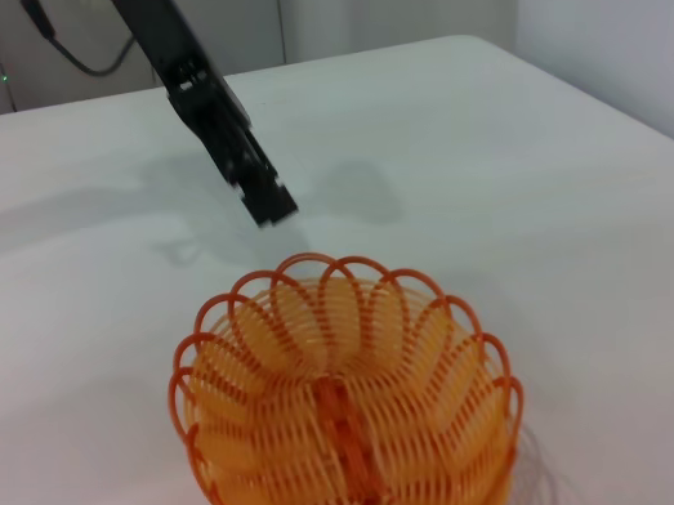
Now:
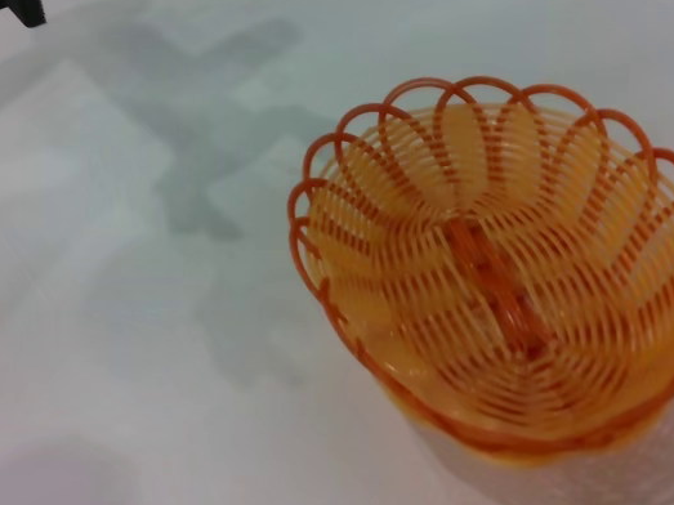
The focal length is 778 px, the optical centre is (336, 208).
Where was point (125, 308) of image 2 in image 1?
[13, 434]
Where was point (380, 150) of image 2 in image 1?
[269, 311]
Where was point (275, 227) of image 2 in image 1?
[168, 369]
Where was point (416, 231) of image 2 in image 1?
[290, 386]
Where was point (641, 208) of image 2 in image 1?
[470, 383]
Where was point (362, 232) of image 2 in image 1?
[242, 384]
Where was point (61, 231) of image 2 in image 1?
out of view
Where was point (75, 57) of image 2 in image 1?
[8, 188]
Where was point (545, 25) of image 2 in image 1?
[432, 213]
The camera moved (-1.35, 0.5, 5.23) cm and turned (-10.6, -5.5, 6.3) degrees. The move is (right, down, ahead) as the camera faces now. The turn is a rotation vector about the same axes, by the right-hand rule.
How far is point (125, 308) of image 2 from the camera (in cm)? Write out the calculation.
In image 1: (13, 434)
Lens distortion: small
With the camera's turn undone = (13, 434) rotated by (10.6, 5.5, -6.3) degrees = (125, 307)
Disparity in y = 307 − 308 = -1 px, too small to triangulate
Depth by eye ≈ 36.1 cm
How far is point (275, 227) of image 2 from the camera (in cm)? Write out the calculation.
In image 1: (168, 369)
Lens distortion: small
With the camera's turn undone = (168, 369) rotated by (10.6, 5.5, -6.3) degrees = (258, 234)
Disparity in x = 258 − 275 = -17 px
Pixels from centre = 258 − 336 = -78 px
Depth = (focal length × move right − pixels from centre × move ahead) / disparity = (778 × (-1.35) − (-78) × 5.23) / (-17) = (-1050.3 − (-407.94)) / (-17) = -642.36 / (-17) = 37.8 cm
